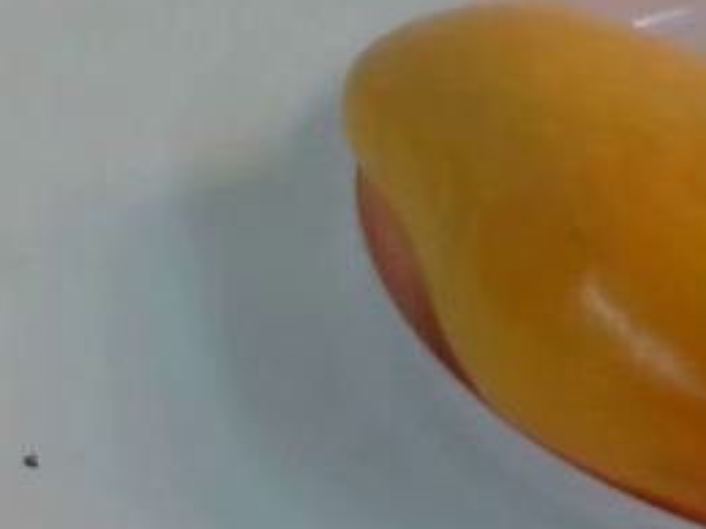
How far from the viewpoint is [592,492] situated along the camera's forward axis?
26.4 centimetres

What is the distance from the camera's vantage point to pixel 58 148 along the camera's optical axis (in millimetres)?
344

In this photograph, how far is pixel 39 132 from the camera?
0.347 metres

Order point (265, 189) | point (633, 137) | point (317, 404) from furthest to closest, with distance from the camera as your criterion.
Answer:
point (265, 189), point (317, 404), point (633, 137)

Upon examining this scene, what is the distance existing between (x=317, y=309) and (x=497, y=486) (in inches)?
2.05

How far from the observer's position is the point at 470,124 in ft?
0.871

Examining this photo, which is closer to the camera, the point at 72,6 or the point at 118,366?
the point at 118,366

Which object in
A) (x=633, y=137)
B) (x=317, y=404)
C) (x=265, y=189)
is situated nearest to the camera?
(x=633, y=137)

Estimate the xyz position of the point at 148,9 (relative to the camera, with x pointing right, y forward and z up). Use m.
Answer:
(-0.047, 0.382, 0.059)

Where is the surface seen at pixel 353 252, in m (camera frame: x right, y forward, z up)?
(0.000, 0.323, 0.002)

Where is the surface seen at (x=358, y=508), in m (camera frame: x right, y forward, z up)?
(0.001, 0.276, -0.041)

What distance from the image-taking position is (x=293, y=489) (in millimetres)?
279

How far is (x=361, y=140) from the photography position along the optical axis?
0.294 m

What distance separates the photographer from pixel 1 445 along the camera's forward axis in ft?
0.927

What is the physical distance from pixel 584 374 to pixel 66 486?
3.61 inches

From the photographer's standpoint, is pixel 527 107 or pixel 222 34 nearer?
pixel 527 107

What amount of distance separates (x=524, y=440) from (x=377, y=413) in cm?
3.5

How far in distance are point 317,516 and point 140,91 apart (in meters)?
0.123

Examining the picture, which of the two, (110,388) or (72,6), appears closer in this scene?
(110,388)

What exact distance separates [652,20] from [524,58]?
108 mm

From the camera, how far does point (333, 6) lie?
1.263 ft

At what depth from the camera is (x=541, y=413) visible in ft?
0.822
